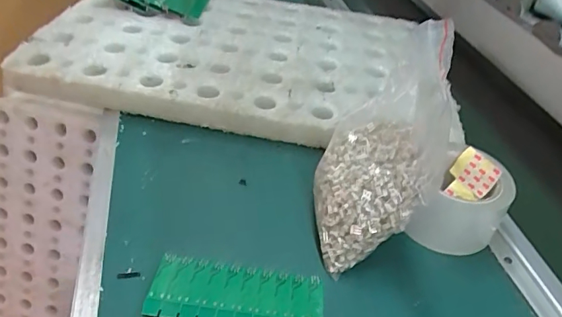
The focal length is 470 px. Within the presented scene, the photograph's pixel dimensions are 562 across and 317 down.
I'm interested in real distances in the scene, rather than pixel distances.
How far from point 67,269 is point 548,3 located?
1.246 m

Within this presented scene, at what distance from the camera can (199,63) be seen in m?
0.625

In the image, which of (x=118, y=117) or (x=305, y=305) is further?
(x=118, y=117)

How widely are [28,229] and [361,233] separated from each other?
88.7 centimetres

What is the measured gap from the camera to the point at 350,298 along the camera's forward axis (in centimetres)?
40.1

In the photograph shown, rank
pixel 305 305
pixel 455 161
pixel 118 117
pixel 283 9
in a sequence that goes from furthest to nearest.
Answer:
pixel 283 9 → pixel 118 117 → pixel 455 161 → pixel 305 305

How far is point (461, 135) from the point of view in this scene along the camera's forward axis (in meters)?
0.544

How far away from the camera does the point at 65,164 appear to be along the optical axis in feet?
3.230

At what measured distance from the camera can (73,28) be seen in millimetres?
612

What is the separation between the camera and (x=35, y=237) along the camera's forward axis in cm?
104.2

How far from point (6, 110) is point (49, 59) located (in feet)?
1.557

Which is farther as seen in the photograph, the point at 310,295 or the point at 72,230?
the point at 72,230

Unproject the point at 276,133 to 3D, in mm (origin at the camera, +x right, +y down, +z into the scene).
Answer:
(-6, -30, 561)

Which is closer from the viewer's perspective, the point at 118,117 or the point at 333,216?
the point at 333,216

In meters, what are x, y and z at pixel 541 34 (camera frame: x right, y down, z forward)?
(0.506, -0.241, 0.905)

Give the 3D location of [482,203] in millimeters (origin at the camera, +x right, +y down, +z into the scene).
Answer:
(188, 42, 434)

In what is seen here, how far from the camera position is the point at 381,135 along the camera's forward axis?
17.50 inches

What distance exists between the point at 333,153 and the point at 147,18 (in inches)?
16.09

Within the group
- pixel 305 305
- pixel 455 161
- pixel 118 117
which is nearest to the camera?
pixel 305 305

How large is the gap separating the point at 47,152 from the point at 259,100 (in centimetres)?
60.7

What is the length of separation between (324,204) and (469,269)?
155 mm

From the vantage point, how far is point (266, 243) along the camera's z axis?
1.975 feet

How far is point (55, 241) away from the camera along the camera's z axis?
103.8 centimetres
